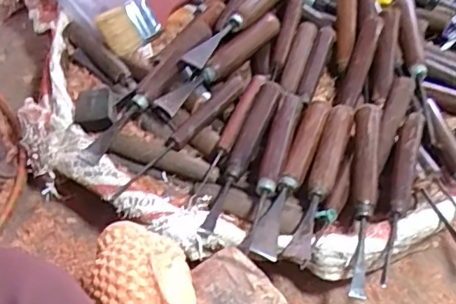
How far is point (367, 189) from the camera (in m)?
0.467
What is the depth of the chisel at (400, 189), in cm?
48.1
